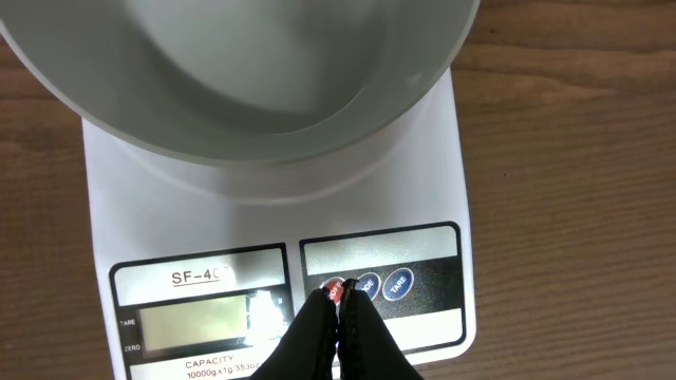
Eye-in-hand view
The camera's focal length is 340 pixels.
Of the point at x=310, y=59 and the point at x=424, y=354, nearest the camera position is the point at x=310, y=59.
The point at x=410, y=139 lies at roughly 5.7 inches from the camera.
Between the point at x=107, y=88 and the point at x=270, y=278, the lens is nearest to the point at x=107, y=88.
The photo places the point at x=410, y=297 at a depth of 5.8 inches.
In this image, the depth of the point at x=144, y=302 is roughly 5.3 inches.
